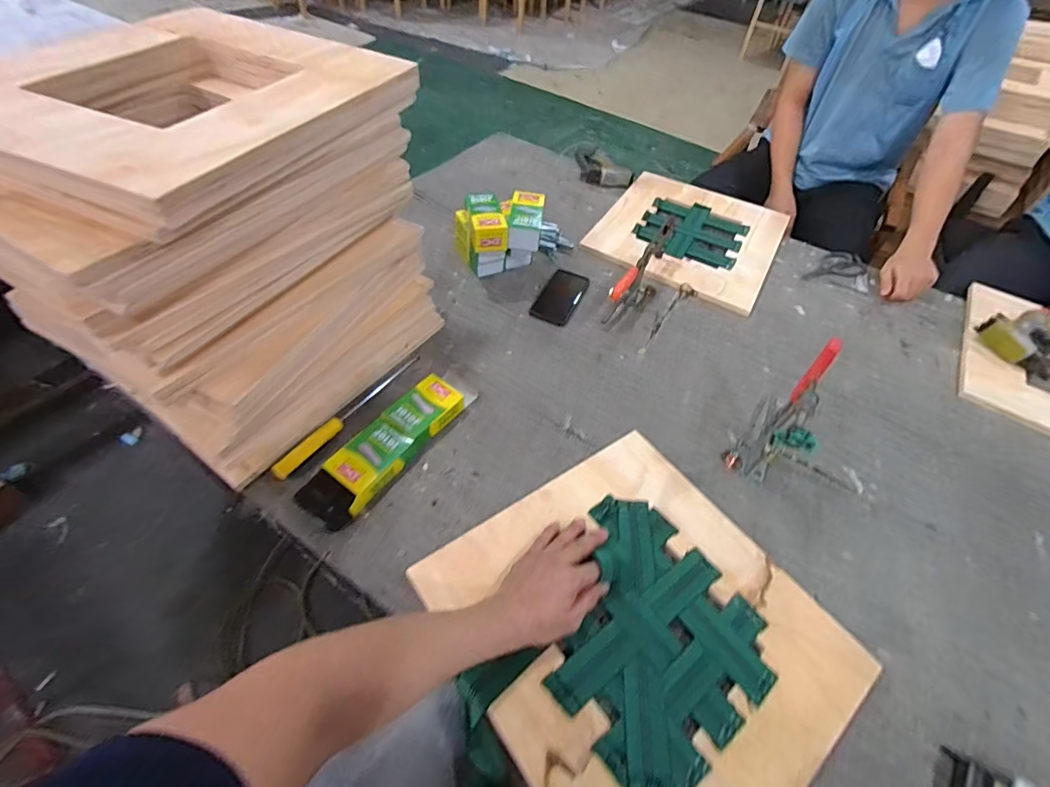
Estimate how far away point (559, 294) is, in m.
0.990
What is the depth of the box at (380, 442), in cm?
71.9
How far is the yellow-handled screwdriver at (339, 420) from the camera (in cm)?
76.1
